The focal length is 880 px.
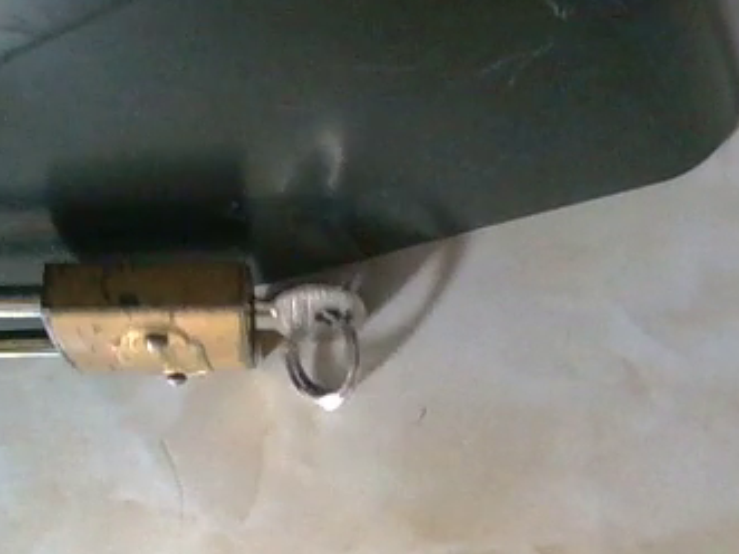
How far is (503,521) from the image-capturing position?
0.377 feet

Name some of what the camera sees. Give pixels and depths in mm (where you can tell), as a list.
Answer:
- key [295,307]: 124 mm
- brass padlock [150,313]: 117 mm
- small ring [322,356]

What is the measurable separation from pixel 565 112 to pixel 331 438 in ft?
0.206

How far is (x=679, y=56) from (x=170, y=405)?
0.330 feet

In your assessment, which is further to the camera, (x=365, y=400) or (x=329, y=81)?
(x=365, y=400)

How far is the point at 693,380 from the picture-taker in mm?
106

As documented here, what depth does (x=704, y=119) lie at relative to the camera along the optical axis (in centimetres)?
10.2

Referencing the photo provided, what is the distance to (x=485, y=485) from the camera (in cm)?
11.7

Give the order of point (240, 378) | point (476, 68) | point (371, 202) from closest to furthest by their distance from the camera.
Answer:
point (476, 68), point (371, 202), point (240, 378)

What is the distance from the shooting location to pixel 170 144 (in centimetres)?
9.5

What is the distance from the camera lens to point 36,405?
0.548ft

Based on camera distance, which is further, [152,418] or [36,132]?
[152,418]

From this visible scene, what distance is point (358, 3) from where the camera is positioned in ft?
0.244

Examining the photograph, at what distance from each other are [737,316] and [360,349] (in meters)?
0.054

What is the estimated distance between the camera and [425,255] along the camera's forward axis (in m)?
0.130

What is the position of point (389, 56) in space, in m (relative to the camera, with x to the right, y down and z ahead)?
(0.002, -0.021, 0.082)

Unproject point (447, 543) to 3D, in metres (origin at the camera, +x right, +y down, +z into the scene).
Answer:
(0.011, 0.036, 0.118)
